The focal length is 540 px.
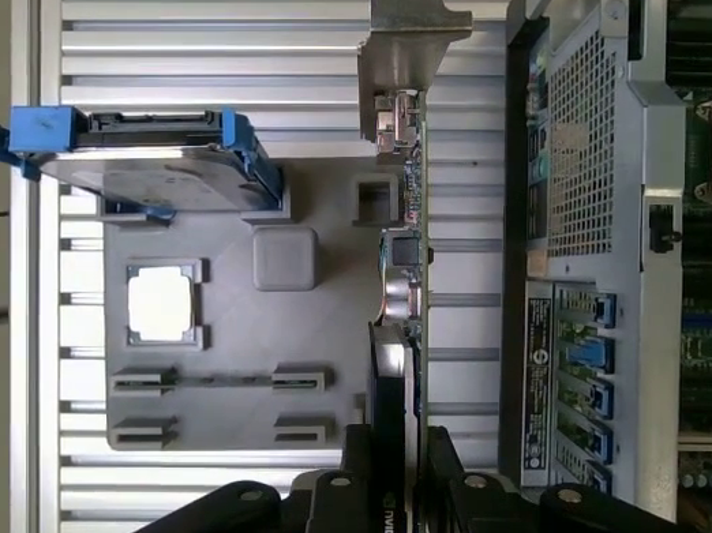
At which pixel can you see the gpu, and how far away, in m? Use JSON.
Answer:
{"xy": [398, 273], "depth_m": 0.161}

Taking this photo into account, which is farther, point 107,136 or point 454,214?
point 454,214

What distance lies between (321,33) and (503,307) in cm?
23.4

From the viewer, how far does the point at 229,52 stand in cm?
39.1

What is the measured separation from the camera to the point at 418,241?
157mm

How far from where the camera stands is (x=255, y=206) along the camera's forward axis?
35.6 cm

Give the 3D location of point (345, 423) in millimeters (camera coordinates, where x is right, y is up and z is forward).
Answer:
(-7, -111, 379)

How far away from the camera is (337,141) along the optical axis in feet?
1.276

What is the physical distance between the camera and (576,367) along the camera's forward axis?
1.058 ft

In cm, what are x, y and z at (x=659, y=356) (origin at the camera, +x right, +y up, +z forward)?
(12.2, -3.6, 21.5)

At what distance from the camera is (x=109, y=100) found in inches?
15.43

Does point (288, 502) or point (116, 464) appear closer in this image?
point (288, 502)

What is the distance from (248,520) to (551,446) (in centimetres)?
31.4

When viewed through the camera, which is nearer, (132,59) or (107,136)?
(107,136)

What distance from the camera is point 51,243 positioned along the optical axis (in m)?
0.389

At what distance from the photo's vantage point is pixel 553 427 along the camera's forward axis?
14.23 inches

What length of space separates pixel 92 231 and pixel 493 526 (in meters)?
0.371

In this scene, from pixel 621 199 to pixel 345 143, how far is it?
0.675 ft
